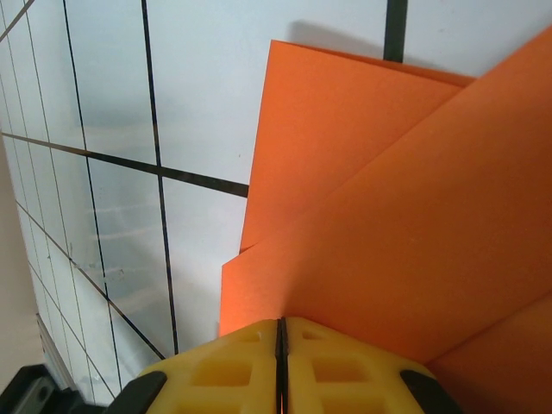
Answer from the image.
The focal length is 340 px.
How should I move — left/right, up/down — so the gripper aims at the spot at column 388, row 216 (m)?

0.020 right and 0.042 up

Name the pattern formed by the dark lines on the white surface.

a grid

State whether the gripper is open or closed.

closed

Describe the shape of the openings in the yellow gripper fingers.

roughly rectangular

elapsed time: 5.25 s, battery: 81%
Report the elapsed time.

5.25 s

